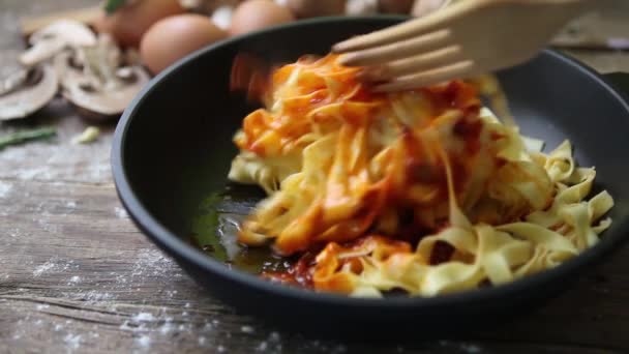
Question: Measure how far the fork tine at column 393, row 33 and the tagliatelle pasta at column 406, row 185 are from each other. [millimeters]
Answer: 67 millimetres

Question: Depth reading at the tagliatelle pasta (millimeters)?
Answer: 438 millimetres

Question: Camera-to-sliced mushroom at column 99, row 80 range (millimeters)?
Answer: 608 millimetres

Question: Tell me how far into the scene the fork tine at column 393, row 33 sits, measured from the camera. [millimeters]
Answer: 434 millimetres

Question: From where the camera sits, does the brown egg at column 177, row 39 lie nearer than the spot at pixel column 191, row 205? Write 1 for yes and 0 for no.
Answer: 0

